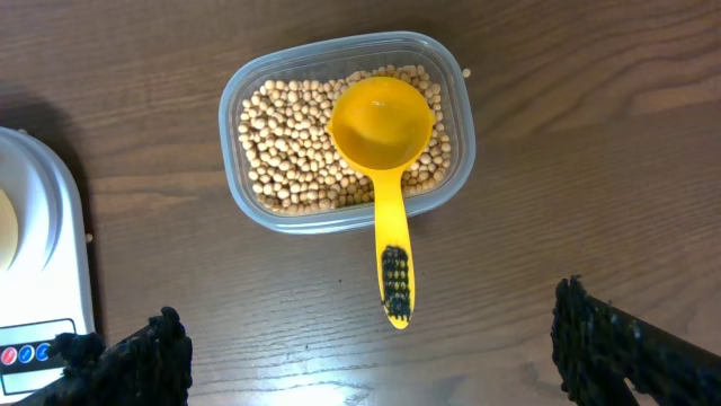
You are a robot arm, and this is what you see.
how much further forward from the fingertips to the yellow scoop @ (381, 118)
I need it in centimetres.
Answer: ~17.8 cm
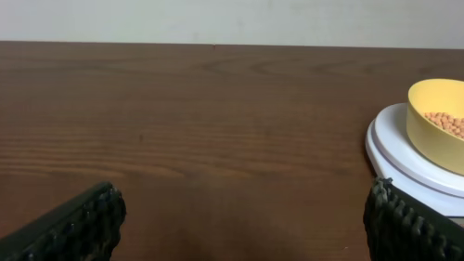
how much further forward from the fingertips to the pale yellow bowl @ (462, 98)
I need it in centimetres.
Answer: ~23.4 cm
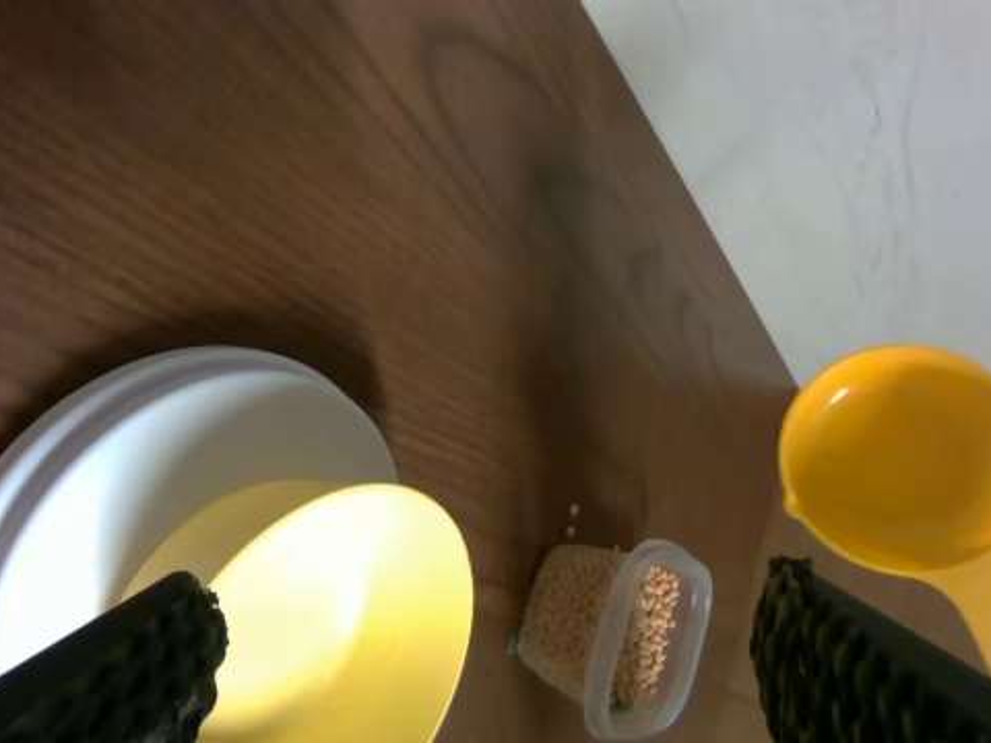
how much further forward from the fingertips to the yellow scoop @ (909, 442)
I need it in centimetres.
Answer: ~10.0 cm
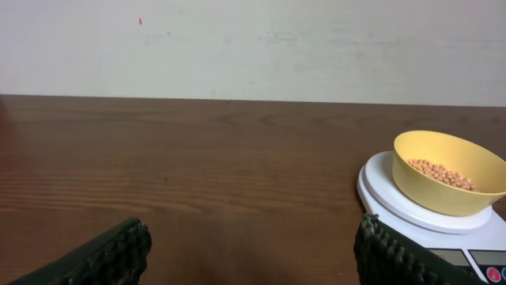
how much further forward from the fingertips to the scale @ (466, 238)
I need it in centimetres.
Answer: ~13.0 cm
